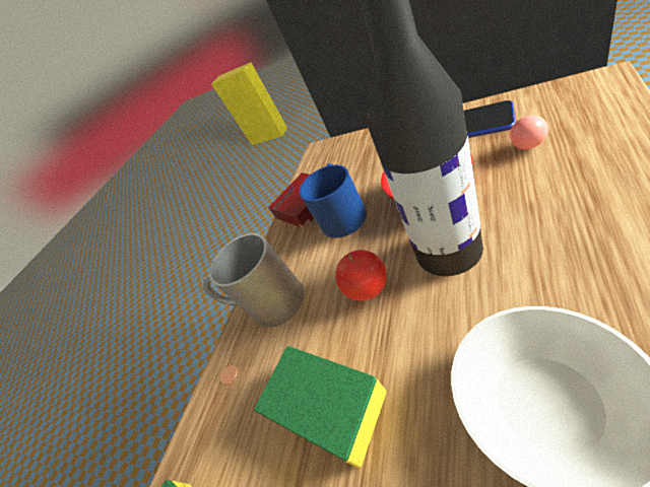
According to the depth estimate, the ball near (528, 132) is 41.5 cm from the camera.
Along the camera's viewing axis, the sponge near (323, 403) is 29.6 cm out.
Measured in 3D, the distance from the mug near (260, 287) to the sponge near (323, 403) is 14.2 cm.
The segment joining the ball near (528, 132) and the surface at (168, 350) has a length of 191.8 cm.
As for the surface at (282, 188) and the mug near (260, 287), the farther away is the surface at (282, 188).
